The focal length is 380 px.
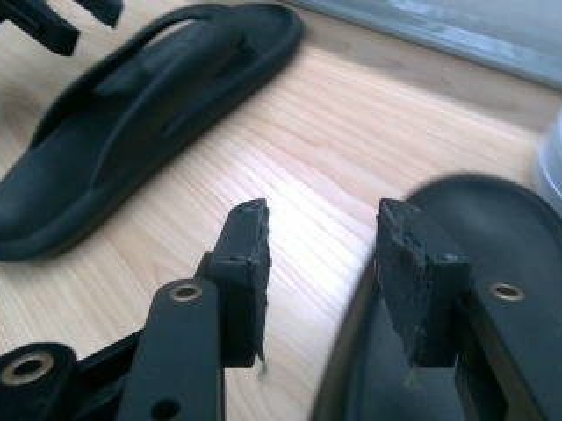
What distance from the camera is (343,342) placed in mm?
180

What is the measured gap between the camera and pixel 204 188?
0.843 ft

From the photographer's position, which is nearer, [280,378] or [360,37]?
[280,378]

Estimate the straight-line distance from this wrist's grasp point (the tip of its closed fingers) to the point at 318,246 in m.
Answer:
0.104

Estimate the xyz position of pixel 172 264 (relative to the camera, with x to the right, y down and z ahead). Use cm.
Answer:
(-6.5, 3.2, 23.1)

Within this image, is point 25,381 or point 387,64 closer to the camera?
point 25,381

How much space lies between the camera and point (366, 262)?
203mm

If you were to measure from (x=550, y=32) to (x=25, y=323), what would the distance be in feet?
1.293

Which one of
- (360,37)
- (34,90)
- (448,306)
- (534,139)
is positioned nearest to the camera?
(448,306)

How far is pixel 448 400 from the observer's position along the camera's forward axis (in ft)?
0.494

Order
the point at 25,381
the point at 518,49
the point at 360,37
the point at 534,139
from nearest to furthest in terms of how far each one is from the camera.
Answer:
1. the point at 25,381
2. the point at 534,139
3. the point at 518,49
4. the point at 360,37

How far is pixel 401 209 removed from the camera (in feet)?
0.322

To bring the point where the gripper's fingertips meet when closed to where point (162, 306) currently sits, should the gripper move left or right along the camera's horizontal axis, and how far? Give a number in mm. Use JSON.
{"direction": "left", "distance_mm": 33}

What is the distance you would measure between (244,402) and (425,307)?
0.442 ft

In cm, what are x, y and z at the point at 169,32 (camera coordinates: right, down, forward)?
(-8.7, -13.9, 29.9)

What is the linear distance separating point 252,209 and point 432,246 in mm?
47

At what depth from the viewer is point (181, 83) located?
25.0cm

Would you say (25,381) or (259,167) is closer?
(25,381)

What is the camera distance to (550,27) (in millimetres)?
262

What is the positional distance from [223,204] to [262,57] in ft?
0.403

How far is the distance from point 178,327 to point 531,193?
0.198m

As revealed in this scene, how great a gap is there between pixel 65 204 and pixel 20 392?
0.712 feet

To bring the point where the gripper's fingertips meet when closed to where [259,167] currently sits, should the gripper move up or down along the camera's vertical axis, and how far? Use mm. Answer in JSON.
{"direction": "up", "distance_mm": 37}

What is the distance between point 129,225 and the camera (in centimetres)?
25.5

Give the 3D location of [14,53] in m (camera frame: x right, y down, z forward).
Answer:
(-0.293, -0.173, 0.425)

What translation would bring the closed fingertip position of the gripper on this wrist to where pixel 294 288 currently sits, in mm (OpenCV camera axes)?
(-5, 34, 93)

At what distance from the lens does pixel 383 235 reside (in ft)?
0.316
